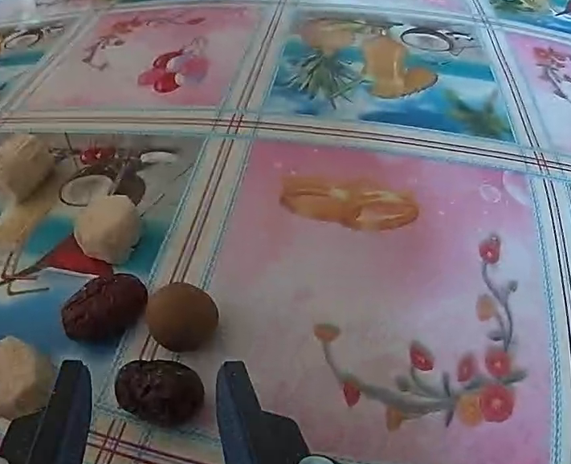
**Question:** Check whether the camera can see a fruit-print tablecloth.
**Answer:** Yes

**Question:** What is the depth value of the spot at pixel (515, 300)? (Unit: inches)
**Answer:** It's about 6.4 in away.

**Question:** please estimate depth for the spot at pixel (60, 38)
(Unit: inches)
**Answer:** It's about 12.3 in away.

